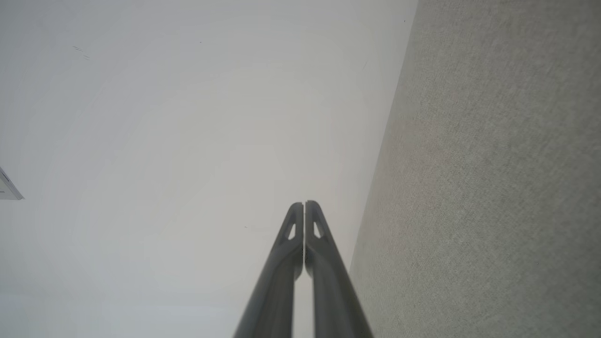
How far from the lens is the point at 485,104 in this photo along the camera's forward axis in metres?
0.17

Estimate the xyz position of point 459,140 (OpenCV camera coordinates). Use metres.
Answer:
(0.138, -0.024, 0.199)

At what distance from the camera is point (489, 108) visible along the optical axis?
167mm

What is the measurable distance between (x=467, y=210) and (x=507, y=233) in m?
0.04

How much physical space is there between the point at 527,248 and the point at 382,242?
0.25m

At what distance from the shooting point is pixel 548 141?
0.12 meters

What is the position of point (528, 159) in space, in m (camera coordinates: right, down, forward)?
(0.138, -0.005, 0.136)

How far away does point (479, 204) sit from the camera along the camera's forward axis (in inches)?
6.86

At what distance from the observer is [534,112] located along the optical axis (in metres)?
0.13

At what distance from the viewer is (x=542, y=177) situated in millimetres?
127

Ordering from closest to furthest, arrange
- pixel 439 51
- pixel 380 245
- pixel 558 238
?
1. pixel 558 238
2. pixel 439 51
3. pixel 380 245

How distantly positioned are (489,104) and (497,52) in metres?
0.04

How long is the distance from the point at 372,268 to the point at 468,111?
0.34 m

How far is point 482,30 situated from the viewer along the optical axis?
17.6cm

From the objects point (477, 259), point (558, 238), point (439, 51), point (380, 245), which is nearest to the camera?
point (558, 238)

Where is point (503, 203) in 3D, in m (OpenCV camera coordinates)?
(0.137, 0.024, 0.154)

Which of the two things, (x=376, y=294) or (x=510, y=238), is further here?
(x=376, y=294)

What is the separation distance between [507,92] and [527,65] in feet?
0.06

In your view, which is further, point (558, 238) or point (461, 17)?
point (461, 17)

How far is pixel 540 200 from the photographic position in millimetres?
128

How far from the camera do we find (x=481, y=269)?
169mm

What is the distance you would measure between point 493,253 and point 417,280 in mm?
119

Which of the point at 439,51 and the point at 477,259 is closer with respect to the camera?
the point at 477,259
